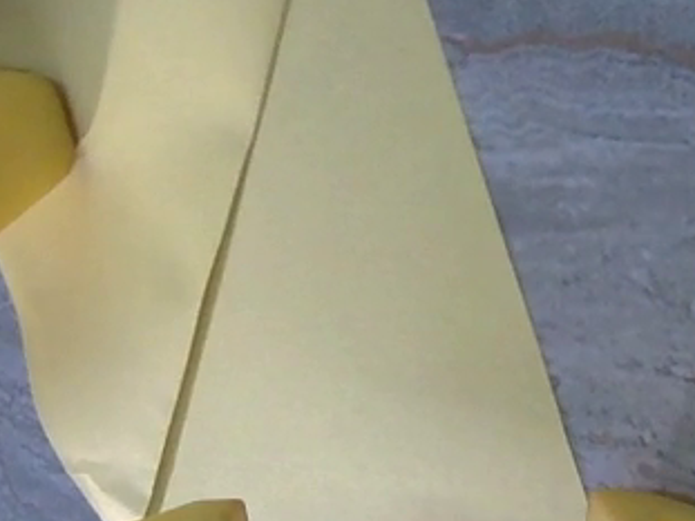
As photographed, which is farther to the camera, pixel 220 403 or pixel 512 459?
pixel 220 403

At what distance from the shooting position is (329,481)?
125mm

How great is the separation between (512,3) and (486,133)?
14 mm

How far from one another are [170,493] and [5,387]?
48 millimetres

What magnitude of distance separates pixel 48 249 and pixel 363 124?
0.075m

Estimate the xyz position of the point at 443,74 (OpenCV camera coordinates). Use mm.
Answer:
(10, -19, 89)

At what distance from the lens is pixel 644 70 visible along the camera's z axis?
0.076 meters

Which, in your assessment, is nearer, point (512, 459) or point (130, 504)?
point (512, 459)

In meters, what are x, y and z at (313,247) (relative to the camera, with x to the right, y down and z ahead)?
(-0.004, -0.002, 0.110)

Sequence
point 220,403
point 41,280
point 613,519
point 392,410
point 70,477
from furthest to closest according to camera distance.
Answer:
point 70,477 → point 41,280 → point 220,403 → point 392,410 → point 613,519

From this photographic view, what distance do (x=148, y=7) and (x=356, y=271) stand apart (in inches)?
1.73

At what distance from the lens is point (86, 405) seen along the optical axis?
161 millimetres

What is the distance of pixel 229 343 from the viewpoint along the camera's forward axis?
5.03 inches

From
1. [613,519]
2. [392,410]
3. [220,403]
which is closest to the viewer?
[613,519]

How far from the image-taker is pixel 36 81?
127 mm

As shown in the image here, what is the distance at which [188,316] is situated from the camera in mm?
132

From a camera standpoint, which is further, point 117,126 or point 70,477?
point 70,477

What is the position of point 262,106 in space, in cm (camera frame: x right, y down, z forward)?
(-1.0, -1.9, 10.7)

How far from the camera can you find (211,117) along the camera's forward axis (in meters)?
0.113

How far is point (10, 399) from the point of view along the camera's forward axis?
0.179 m

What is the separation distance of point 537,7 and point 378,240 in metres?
0.034

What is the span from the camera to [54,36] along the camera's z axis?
0.128 metres

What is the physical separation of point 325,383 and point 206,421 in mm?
29
